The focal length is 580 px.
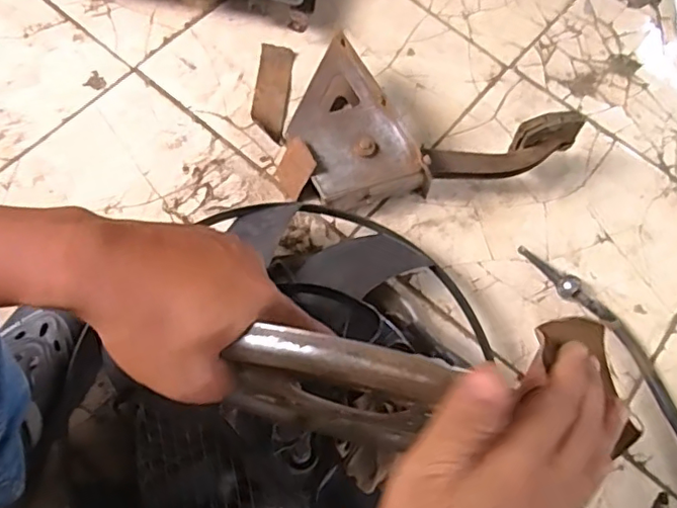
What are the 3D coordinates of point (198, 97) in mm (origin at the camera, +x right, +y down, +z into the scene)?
(-198, -222, 831)

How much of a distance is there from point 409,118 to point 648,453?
1.762 ft

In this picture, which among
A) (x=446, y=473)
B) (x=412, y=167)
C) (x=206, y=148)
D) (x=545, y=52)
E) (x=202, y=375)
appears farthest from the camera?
(x=545, y=52)

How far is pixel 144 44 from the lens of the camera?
0.855 metres

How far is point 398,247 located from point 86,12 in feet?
1.908

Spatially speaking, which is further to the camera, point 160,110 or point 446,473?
point 160,110

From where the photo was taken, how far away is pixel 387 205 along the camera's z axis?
796mm

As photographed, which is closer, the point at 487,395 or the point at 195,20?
the point at 487,395

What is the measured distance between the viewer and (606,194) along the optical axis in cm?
82.5

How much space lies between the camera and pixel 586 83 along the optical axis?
899mm

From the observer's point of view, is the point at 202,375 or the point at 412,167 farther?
the point at 412,167

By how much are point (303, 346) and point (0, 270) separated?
5.22 inches

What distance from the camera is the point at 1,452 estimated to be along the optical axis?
0.523 meters

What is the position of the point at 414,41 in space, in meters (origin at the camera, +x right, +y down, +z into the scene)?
(0.118, -0.328, 0.902)

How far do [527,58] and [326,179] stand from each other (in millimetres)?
410

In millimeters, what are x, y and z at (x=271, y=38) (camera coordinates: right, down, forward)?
(-99, -318, 865)

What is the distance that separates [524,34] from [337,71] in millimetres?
347

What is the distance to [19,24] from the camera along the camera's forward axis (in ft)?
2.745

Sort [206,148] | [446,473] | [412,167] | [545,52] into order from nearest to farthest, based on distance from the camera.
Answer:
1. [446,473]
2. [412,167]
3. [206,148]
4. [545,52]

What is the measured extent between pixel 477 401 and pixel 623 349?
1.934 feet

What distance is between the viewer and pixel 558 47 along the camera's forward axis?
3.009 ft

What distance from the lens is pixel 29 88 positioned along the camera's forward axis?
0.804 m

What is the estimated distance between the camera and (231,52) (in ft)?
2.816
